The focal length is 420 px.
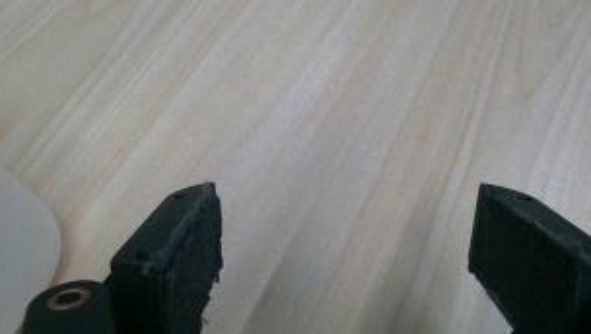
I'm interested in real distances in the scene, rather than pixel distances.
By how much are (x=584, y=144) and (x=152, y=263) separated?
14.9 centimetres

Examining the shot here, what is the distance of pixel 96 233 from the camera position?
0.465 ft

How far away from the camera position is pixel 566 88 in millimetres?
156

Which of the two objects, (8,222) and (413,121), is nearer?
(8,222)

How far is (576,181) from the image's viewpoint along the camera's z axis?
13.9 centimetres

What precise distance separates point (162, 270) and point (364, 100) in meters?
0.114

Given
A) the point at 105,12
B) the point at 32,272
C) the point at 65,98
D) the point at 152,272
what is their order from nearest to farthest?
the point at 152,272 → the point at 32,272 → the point at 65,98 → the point at 105,12

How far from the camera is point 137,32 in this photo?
184mm

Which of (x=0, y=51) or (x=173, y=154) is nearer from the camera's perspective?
(x=173, y=154)

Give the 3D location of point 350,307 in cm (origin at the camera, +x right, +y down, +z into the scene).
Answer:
(1.7, 4.3, 12.5)

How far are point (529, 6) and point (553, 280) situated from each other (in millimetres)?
147

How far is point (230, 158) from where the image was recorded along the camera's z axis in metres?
0.152

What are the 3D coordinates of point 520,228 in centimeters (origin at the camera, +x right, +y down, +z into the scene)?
(4.4, 1.2, 8.0)

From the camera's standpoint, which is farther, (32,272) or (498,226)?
(32,272)

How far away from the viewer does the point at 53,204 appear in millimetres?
148

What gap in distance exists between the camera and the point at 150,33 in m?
0.183

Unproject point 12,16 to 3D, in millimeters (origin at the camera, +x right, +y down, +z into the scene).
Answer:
(-125, -66, 193)

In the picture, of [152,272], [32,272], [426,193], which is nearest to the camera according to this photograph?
[152,272]

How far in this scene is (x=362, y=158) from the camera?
148 mm

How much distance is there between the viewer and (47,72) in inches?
6.94

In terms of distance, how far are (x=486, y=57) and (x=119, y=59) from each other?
14.8 centimetres

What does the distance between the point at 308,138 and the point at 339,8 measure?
6.6 cm

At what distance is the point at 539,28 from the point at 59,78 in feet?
0.643
